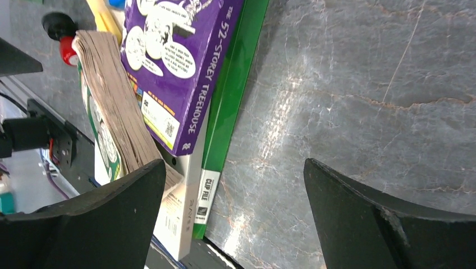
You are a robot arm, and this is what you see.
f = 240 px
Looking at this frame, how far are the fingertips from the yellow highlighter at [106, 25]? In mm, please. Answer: 275 millimetres
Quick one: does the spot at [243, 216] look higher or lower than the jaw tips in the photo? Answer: Lower
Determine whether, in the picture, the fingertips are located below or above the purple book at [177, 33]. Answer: Below
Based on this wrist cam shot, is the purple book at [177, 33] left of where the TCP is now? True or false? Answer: True
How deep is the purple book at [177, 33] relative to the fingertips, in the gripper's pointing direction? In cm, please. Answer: 11.0 centimetres
